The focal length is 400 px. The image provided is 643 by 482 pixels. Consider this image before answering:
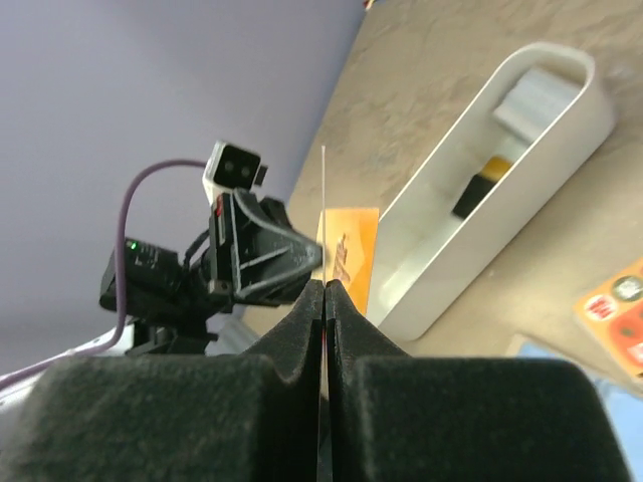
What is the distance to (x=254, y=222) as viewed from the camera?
1.081 ft

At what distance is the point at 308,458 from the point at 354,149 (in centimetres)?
66.0

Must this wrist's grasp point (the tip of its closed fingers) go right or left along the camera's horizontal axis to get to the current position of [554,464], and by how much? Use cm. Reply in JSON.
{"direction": "right", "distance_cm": 1.8}

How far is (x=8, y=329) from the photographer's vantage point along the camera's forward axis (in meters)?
0.629

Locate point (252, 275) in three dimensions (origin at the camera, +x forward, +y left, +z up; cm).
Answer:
(31.9, 6.1, -2.3)

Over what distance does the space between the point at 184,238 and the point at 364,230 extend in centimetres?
56.9

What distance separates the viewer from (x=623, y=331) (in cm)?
30.8

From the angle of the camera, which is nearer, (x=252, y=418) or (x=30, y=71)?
(x=252, y=418)

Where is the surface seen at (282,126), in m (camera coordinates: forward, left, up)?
(0.815, 0.094, 0.249)

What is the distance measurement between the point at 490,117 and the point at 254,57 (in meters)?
0.510

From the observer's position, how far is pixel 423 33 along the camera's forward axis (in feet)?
2.138

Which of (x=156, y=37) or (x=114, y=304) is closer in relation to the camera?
(x=114, y=304)

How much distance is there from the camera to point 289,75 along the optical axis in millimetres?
802

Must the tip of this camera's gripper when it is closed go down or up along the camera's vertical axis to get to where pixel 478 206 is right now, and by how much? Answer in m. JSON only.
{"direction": "up", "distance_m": 0.053}

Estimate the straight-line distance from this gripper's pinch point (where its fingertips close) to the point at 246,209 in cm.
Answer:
20.2

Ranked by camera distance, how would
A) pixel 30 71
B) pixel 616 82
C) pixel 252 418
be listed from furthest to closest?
pixel 30 71 → pixel 616 82 → pixel 252 418

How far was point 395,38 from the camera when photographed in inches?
27.96

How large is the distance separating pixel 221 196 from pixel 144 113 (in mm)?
432

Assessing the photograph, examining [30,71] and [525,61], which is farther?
[30,71]

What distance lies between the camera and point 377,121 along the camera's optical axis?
0.668m

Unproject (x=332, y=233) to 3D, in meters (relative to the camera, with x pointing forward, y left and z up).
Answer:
(0.281, -0.003, 0.009)

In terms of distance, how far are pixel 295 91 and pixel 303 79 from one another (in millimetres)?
32

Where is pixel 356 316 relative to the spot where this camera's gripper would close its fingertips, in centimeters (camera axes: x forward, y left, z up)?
(-4.5, -0.9, -0.3)

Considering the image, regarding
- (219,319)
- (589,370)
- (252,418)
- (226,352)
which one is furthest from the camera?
(219,319)

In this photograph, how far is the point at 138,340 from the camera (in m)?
0.401

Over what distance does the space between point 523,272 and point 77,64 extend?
2.284 feet

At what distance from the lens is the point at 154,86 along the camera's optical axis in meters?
0.671
